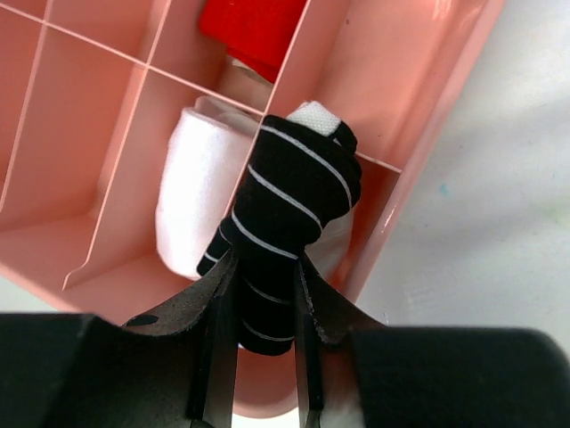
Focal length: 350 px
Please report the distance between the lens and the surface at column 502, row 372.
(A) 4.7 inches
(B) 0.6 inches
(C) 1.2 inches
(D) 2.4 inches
C
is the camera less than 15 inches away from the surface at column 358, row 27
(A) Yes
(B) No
A
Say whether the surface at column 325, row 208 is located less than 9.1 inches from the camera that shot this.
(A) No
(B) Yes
B
